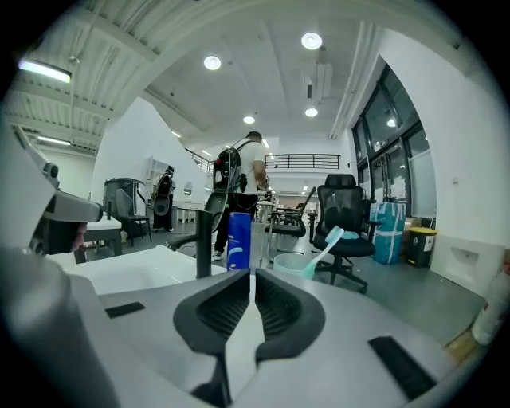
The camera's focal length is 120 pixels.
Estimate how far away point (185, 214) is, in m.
3.83
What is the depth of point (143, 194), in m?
1.78
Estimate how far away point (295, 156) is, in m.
5.59
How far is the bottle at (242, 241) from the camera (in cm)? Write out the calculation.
Physical size ≈ 4.6 cm
Endpoints: (228, 241), (250, 242)
Size in pixels = √((250 - 228)² + (242 - 241)²) = 22 px
Distance = focal length · physical size / size in pixels = 120 · 4.6 / 22 = 25.1 cm
